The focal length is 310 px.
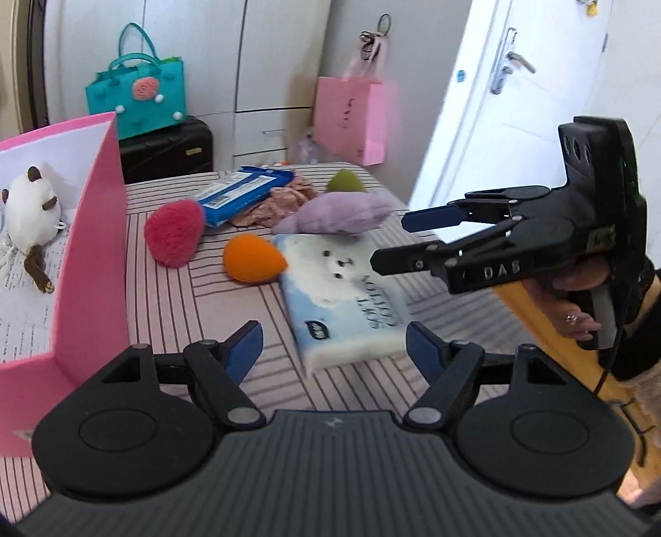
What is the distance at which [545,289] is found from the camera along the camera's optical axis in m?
0.184

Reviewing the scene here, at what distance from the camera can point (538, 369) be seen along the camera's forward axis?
0.074 metres

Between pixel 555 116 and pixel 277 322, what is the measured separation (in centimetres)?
130.3

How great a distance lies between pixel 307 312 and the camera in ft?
0.729

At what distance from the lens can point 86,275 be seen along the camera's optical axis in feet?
0.383

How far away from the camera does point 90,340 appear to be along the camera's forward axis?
4.08 inches

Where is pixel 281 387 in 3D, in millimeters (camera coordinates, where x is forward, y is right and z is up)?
(189, -34, -88)

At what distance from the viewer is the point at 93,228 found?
14.0 centimetres

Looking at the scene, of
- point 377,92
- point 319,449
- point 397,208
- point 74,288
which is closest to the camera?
point 319,449

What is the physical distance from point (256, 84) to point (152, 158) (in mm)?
507

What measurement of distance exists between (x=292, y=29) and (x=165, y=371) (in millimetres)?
1229

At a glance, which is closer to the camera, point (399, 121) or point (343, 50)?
point (399, 121)

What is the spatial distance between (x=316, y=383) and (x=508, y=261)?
14.4cm

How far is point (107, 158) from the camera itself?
18.9 cm

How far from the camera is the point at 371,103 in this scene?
817 millimetres

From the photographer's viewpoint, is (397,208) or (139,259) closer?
(139,259)

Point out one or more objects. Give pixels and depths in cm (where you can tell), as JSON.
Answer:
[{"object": "blue wipes pack", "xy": [244, 190], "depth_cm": 30.4}, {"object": "white door", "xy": [508, 95], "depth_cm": 75.0}, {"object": "red fluffy puff", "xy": [174, 231], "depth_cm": 23.4}, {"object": "floral cloth", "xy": [285, 205], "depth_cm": 30.9}, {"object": "open pink box", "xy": [95, 231], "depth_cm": 14.5}, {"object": "white plush toy", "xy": [31, 215]}]

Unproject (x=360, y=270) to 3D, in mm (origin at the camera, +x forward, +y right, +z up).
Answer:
(265, 24, -13)
